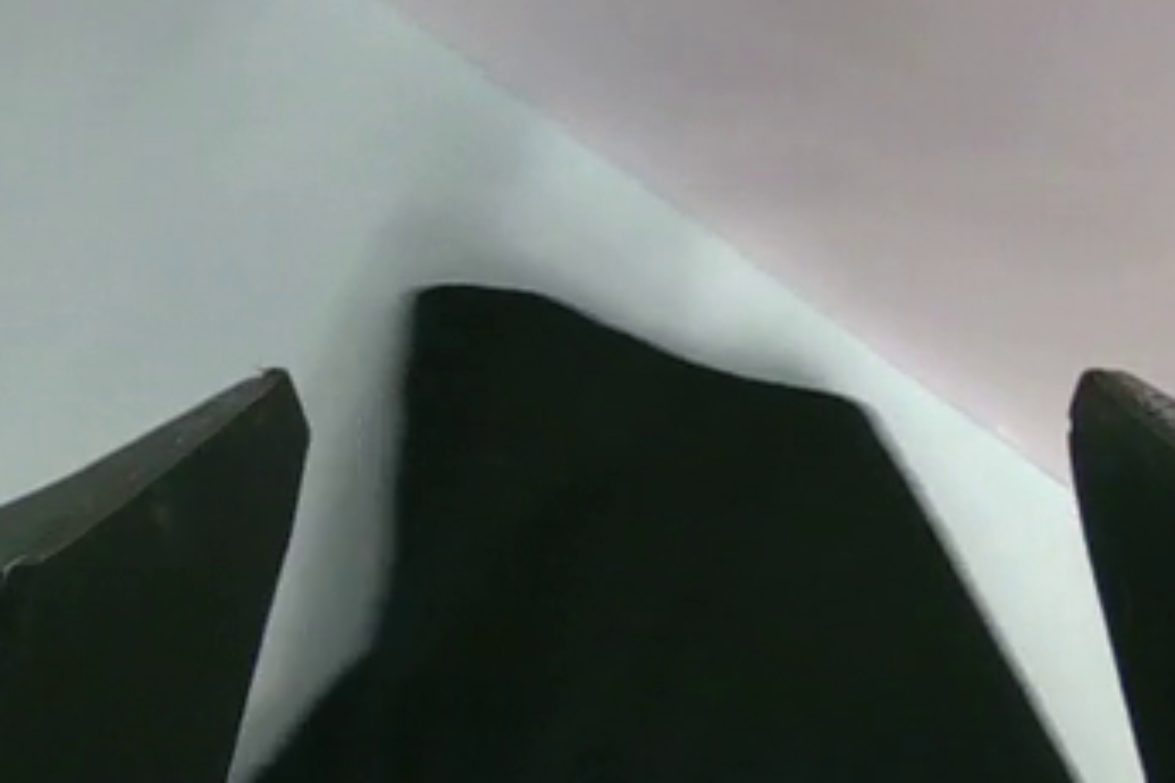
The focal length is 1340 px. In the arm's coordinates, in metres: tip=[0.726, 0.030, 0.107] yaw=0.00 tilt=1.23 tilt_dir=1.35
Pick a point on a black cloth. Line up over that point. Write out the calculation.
Black cloth: pixel (679, 767)
Where the gripper would land: (436, 477)
Offset right in the image ≈ 0.044 m
Offset up in the image ≈ -0.046 m
Image right, in the arm's axes = (cos(yaw), sin(yaw)) = (cos(0.00), sin(0.00)) = (1.000, 0.000)
Image up, in the arm's axes = (-sin(yaw), cos(yaw)) = (0.000, 1.000)
Move = offset right × image right + offset up × image up = 0.044 × (1.000, 0.000) + (-0.046) × (0.000, 1.000) = (0.044, -0.046) m
Goal = tip + move = (0.726, 0.030) + (0.044, -0.046) = (0.770, -0.016) m
Distance to move = √(0.044² + (-0.046)²) = 0.064 m
Lined up before moving (within 0.02 m)? 0.064 ≥ 0.02, so no
